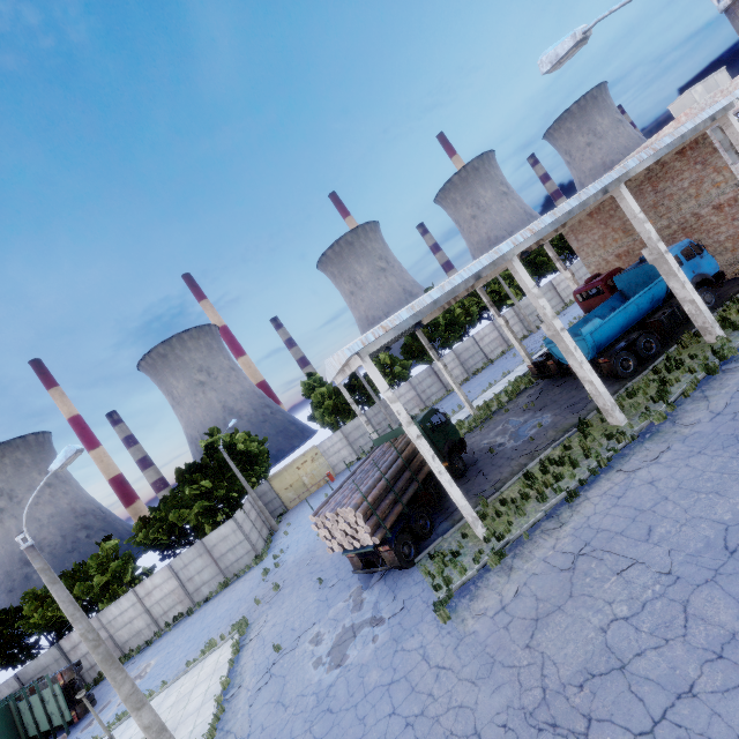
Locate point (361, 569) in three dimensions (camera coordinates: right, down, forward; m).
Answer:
(-0.30, 8.06, 14.87)

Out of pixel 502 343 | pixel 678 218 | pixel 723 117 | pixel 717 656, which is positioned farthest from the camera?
pixel 502 343

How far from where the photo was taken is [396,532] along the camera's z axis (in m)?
14.4

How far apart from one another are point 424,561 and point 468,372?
2956 centimetres

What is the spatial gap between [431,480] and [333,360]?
707 cm

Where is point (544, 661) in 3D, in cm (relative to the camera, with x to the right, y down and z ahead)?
(377, 628, 796)

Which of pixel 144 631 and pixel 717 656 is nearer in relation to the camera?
pixel 717 656

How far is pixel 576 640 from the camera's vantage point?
26.0 feet

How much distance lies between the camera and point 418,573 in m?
13.7

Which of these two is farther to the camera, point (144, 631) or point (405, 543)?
point (144, 631)

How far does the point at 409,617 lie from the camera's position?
11.9 meters

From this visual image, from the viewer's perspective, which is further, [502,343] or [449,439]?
[502,343]

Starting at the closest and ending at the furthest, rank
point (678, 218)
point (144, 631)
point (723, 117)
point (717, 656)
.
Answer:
point (717, 656) < point (723, 117) < point (678, 218) < point (144, 631)

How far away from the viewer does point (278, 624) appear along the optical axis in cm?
1684

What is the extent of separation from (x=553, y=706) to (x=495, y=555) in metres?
4.58

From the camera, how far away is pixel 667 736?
5.74m

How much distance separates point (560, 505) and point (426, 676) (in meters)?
6.54

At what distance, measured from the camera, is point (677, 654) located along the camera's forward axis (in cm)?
662

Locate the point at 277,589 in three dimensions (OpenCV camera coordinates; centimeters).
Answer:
(-502, 1203, 2020)

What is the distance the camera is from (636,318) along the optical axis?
18203 millimetres

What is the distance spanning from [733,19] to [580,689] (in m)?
10.9

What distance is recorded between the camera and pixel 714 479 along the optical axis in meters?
9.45

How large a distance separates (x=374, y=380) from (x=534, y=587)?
24.7 ft
